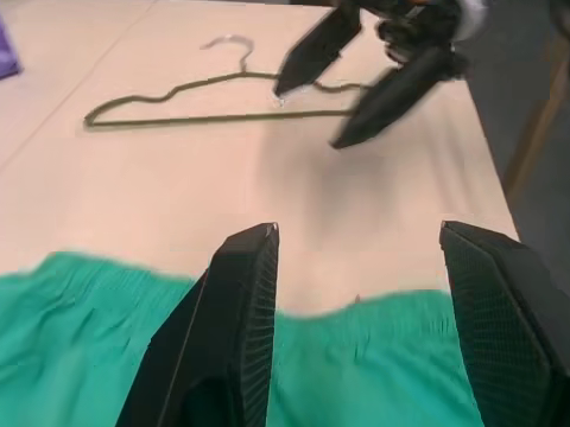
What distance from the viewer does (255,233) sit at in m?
0.10

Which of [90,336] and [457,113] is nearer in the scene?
[90,336]

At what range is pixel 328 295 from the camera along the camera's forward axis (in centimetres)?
25.9

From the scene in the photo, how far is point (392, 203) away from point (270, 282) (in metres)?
0.24

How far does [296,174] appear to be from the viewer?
34.1 centimetres

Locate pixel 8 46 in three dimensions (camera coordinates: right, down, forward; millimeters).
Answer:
(-258, -157, 449)

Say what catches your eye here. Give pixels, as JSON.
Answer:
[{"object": "hanger", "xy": [215, 120]}]

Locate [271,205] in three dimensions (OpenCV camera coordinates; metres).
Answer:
(-0.009, -0.005, 0.318)

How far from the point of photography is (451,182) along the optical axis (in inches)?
13.01

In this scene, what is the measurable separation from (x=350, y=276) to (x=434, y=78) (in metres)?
0.12

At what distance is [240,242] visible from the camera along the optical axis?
0.09 meters

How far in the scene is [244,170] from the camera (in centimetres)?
34.8

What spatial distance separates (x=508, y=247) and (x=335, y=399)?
14.4 centimetres

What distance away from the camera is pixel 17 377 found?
0.21 meters

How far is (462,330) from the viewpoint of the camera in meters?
0.09

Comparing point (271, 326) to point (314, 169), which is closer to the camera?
point (271, 326)

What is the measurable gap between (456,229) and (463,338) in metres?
0.02

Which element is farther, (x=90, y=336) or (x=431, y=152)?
(x=431, y=152)
